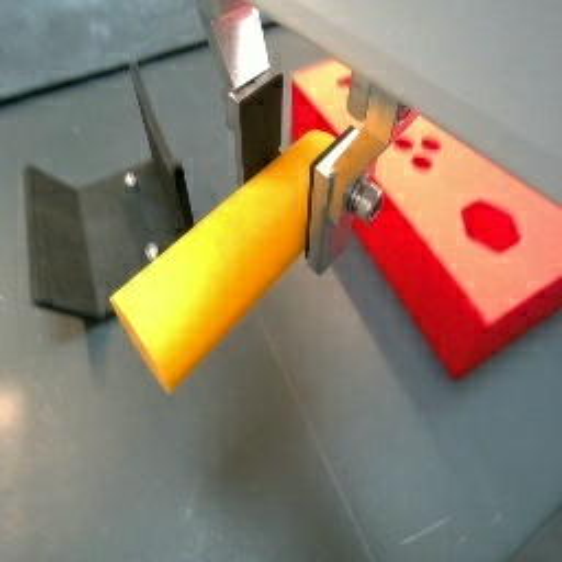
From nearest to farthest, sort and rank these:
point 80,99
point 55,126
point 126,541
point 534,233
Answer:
point 126,541
point 534,233
point 55,126
point 80,99

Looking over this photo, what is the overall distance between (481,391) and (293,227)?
0.158 metres

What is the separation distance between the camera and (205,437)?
0.202m

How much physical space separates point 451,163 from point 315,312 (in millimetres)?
126

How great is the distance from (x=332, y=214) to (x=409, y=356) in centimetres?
13.3

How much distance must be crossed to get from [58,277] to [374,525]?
0.747 ft

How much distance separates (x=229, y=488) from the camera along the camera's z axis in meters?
0.188

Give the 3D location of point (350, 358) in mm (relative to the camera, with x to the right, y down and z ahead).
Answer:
(50, 39, 226)

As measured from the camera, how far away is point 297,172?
14.5cm

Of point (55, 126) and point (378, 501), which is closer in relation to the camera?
point (378, 501)

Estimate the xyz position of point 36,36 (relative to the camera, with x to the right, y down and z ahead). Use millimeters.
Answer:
(-277, -213, 395)

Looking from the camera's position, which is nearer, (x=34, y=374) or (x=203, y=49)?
(x=34, y=374)

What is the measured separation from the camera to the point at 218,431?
0.204 meters

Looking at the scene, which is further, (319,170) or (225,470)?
(225,470)

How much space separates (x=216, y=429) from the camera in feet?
0.671

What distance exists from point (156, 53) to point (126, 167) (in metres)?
0.171

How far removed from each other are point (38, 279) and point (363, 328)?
0.215 metres

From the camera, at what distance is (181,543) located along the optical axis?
0.176 metres

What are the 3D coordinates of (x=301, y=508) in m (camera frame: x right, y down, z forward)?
(0.015, 0.091, 0.183)

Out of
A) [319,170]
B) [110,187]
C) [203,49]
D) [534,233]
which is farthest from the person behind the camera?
[203,49]

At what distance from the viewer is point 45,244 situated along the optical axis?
239mm

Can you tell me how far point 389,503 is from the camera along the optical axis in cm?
18.3

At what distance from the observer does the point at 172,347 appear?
0.114 meters
